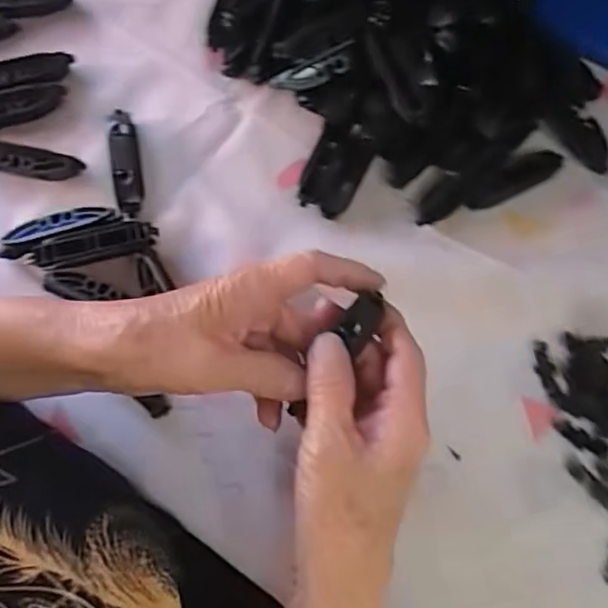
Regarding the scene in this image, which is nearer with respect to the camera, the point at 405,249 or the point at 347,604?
the point at 347,604

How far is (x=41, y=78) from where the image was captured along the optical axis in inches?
17.97

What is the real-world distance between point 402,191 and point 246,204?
11.1cm

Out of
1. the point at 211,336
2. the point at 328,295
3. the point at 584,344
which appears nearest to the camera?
the point at 211,336

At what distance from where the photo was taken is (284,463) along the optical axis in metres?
0.385

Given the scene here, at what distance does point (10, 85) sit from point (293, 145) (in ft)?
0.684

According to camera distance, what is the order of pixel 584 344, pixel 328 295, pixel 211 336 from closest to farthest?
1. pixel 211 336
2. pixel 328 295
3. pixel 584 344

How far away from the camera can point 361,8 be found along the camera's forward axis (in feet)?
1.365

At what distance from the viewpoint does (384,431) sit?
0.295m

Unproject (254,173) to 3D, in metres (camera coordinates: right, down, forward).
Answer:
(-0.034, -0.094, 0.437)

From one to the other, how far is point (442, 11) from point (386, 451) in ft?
0.962

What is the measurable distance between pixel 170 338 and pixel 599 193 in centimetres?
31.7

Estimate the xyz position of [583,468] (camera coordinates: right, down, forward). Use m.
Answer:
(0.172, 0.101, 0.369)

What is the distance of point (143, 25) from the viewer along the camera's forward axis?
19.00 inches

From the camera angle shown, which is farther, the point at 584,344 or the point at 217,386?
the point at 584,344

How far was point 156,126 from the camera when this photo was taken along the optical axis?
453 mm

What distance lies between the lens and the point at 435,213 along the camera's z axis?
0.415 metres

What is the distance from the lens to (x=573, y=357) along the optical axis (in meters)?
0.388

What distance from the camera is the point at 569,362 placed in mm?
387

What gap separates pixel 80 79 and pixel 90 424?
0.258 m

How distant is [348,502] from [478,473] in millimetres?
131

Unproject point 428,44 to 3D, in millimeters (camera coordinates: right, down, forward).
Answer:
(84, -175, 397)

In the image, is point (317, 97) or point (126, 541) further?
point (317, 97)
